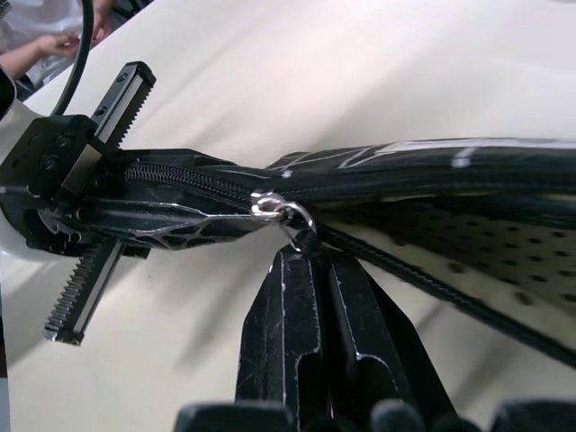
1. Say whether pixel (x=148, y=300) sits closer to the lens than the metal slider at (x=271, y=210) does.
no
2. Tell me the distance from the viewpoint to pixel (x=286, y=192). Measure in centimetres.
roughly 9.0 centimetres
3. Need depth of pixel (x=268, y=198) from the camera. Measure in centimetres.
roughly 9.1 centimetres
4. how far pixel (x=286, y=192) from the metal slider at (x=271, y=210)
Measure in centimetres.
roughly 0.6 centimetres
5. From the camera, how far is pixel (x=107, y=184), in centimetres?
roughly 13.3 centimetres
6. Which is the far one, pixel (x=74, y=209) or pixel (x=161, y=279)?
pixel (x=161, y=279)
